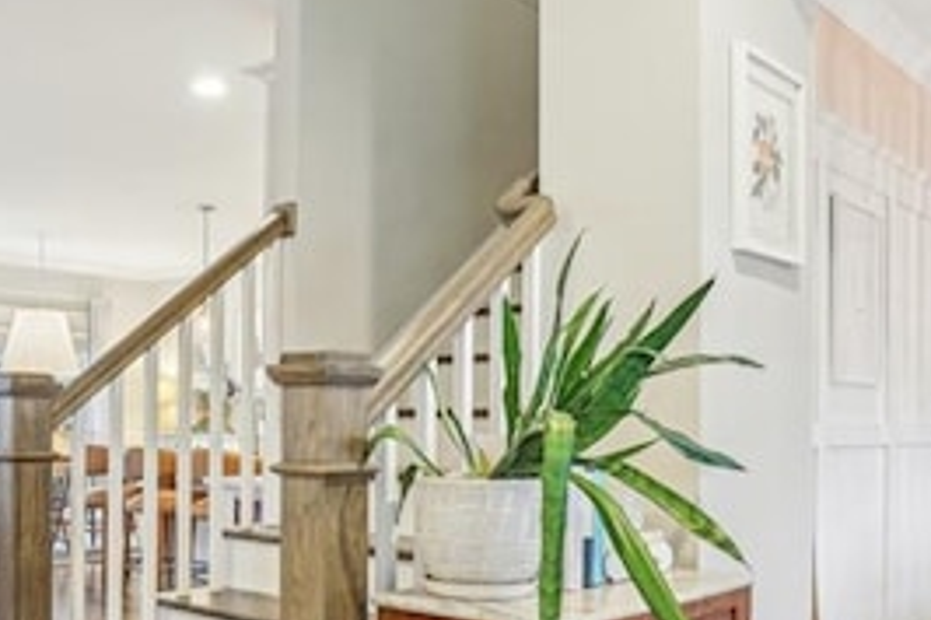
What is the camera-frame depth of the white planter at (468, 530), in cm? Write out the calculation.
Edges: (414, 536), (540, 536)
Physical size parallel to the image plane ~ 22.3 cm
Size in pixels = 540 - 414 = 126 px
Focal length ~ 1050 px
Distance from the camera = focal length * physical size / size in pixels = 1050 * 22.3 / 126 = 185.8 cm
